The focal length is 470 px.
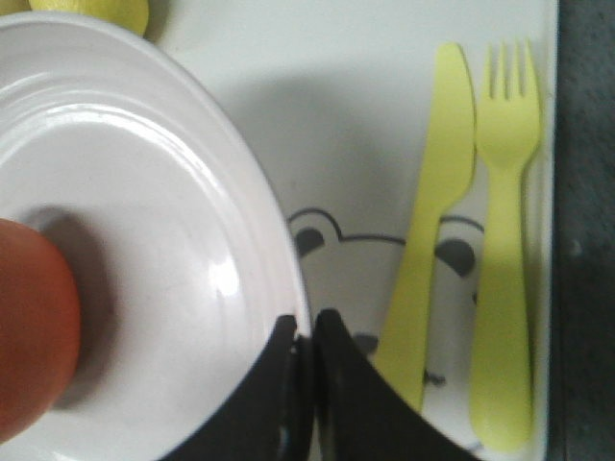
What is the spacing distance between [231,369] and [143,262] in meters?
0.045

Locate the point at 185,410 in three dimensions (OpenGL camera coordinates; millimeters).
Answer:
(-38, -61, -152)

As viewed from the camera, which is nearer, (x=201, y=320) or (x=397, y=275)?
(x=201, y=320)

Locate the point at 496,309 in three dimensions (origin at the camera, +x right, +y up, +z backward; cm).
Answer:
(7.6, -3.6, -18.9)

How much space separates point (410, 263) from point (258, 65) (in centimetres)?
14.7

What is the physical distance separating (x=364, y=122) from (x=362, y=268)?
0.075m

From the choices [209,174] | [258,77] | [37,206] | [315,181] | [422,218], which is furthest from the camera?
[258,77]

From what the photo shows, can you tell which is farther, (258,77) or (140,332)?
(258,77)

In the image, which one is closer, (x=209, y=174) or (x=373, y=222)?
(x=209, y=174)

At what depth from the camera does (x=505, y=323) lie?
0.186m

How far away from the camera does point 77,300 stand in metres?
0.160

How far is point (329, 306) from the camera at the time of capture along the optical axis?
22.3cm

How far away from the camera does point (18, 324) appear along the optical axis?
5.26 inches

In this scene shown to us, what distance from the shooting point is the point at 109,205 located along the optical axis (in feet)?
0.515

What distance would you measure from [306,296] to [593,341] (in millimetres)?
138

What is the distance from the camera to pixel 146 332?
0.513 feet

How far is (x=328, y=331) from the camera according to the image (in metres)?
0.100

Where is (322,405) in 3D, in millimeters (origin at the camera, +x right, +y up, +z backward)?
(4, -37, -94)

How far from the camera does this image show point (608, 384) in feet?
0.584

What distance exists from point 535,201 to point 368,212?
72mm

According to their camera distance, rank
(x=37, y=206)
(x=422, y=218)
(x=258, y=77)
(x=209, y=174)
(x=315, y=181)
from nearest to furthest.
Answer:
(x=209, y=174) → (x=37, y=206) → (x=422, y=218) → (x=315, y=181) → (x=258, y=77)

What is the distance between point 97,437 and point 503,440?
5.70 inches

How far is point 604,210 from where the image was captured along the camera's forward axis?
193 mm
